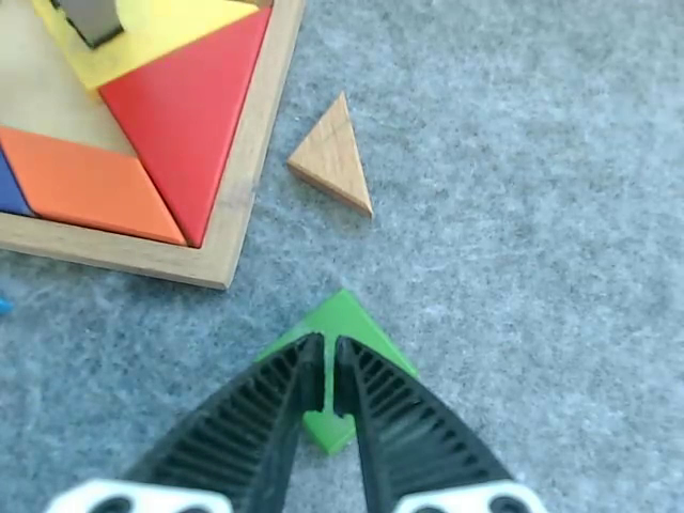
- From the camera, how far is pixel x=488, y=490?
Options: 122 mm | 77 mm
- 77 mm
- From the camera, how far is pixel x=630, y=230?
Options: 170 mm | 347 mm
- 170 mm
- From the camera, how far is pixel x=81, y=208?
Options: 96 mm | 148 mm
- 148 mm
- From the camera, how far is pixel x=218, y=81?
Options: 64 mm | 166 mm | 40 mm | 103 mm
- 166 mm
